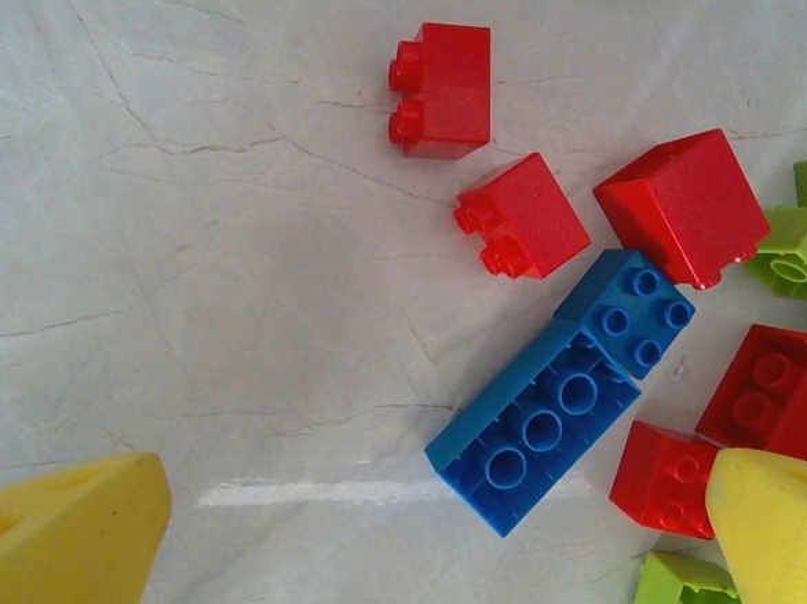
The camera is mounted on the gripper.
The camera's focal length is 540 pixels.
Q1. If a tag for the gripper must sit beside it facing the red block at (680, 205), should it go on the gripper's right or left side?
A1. right

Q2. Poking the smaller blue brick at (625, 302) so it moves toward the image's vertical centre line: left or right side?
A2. right

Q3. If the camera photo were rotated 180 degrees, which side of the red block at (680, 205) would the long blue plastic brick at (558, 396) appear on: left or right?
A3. right

